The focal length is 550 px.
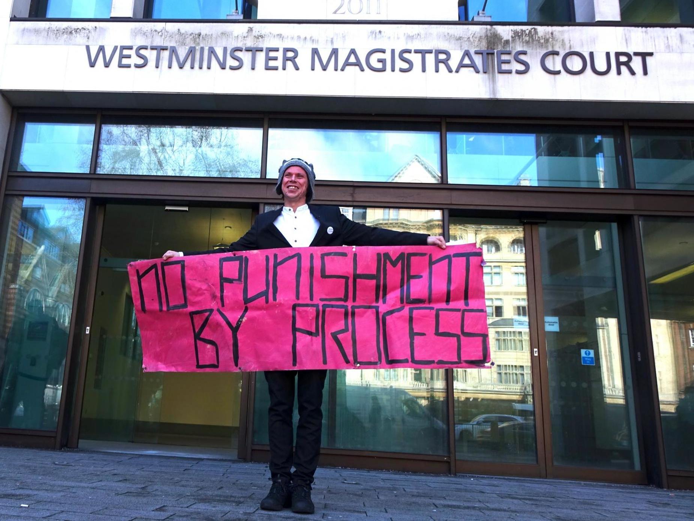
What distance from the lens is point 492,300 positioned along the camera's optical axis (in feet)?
20.8

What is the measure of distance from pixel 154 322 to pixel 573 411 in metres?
4.52

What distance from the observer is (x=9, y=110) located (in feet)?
22.0

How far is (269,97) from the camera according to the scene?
639 cm

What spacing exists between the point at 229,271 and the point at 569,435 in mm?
4190

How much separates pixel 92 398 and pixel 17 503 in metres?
5.03

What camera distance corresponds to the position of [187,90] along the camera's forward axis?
6.37 metres

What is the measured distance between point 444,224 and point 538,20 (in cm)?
286

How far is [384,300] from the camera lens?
13.7 feet

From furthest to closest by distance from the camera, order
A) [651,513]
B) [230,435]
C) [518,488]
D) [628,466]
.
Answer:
[230,435] → [628,466] → [518,488] → [651,513]

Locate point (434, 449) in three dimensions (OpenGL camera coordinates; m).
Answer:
(0.94, -2.03, -5.88)

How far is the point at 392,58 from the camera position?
6.39 meters

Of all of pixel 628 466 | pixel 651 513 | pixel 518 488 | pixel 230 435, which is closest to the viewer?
pixel 651 513

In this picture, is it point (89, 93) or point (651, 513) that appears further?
point (89, 93)

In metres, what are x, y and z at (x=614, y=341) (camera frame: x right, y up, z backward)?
(3.04, -0.91, -6.20)

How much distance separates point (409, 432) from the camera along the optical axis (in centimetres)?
595

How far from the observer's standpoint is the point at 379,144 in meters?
6.64

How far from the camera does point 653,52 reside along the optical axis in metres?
6.30

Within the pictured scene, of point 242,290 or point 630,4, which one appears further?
point 630,4

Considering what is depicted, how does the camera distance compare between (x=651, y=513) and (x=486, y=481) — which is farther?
(x=486, y=481)

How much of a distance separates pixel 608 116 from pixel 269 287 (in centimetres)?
478

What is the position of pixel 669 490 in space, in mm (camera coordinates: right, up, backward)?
(3264, -2327, -5531)

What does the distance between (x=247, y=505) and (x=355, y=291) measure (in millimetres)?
1648
